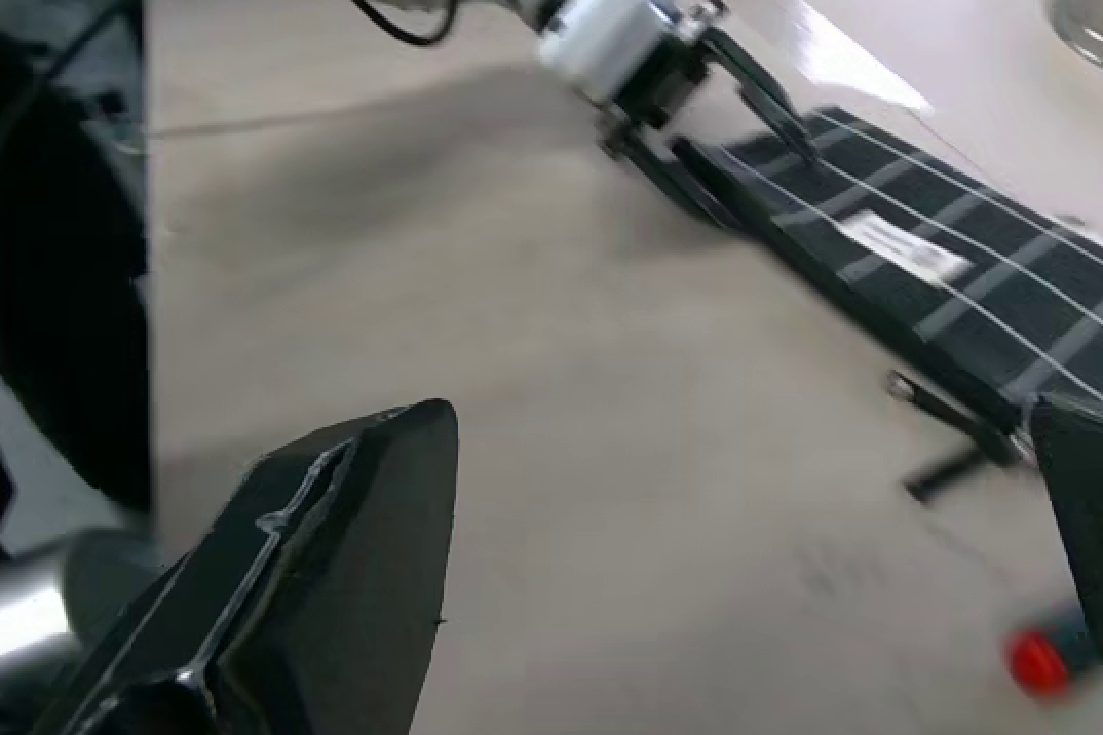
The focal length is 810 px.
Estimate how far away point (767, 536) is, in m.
0.24
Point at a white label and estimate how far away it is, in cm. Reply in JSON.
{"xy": [929, 263], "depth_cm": 32.5}
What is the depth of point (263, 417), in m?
0.28
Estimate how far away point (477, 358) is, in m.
0.29
